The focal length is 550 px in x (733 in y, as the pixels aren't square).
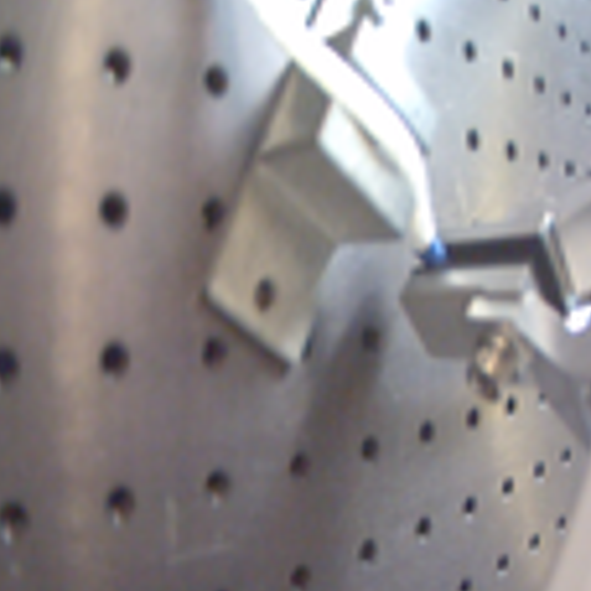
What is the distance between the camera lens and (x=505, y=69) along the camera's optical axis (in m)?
0.204

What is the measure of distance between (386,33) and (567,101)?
0.125m

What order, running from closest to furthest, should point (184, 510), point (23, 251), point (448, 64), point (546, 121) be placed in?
1. point (23, 251)
2. point (184, 510)
3. point (448, 64)
4. point (546, 121)

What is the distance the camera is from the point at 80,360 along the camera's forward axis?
112 mm

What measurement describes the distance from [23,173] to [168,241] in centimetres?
3.5

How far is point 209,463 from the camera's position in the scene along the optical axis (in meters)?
0.130

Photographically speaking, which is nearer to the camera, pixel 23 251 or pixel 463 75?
pixel 23 251

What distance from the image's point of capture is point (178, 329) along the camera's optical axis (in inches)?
4.93

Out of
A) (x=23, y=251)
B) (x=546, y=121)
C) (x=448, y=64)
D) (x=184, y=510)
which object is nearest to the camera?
(x=23, y=251)

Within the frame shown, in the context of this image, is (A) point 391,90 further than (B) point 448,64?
No

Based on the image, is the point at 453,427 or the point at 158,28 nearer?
the point at 158,28

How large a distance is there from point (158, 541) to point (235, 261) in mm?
54

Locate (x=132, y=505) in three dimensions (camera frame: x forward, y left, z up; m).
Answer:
(0.120, 0.038, -0.037)

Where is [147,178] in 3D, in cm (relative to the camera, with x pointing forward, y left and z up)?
(12.0, 3.4, 2.0)

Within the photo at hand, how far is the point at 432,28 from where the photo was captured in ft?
0.567

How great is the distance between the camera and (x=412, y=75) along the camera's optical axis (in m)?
0.167

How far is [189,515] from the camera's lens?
12.7cm

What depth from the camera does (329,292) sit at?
5.89 inches

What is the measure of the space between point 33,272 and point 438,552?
0.481 ft

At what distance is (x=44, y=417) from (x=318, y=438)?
74 mm

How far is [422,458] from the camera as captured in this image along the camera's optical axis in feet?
0.567

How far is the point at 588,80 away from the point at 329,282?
0.605 feet

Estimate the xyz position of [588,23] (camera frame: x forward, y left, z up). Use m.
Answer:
(0.244, -0.153, 0.107)
